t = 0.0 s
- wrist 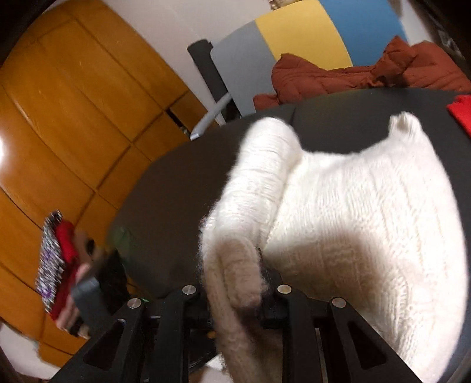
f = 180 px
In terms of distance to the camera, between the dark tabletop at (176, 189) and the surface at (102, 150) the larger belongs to the surface at (102, 150).
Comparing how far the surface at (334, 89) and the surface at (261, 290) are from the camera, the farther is the surface at (334, 89).
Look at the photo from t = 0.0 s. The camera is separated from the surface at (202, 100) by 137.6 centimeters.
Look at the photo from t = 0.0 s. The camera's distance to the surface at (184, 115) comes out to 126.6 centimeters.
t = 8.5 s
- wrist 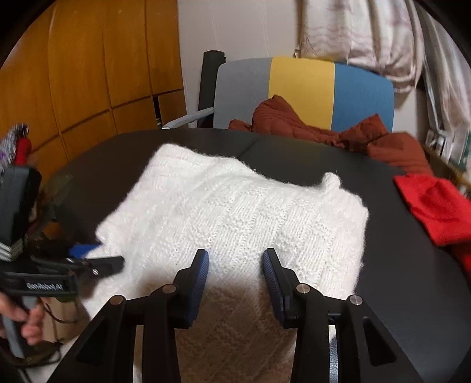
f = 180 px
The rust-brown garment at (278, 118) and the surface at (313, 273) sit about 75.7 centimeters from each other.
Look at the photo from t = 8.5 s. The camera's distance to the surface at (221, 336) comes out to 8.6 centimeters.
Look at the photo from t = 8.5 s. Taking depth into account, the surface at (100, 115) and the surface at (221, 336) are 123.4 centimeters apart.
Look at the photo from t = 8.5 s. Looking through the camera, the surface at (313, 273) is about 10.2 centimeters away.
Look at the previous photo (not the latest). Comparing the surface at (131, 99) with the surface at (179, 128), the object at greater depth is the surface at (179, 128).
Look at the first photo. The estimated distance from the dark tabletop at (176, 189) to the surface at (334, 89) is 56.3 centimeters.
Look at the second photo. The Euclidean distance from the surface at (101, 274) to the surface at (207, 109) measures 116.1 centimeters.
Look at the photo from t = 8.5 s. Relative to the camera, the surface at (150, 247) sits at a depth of 13.5 centimeters.
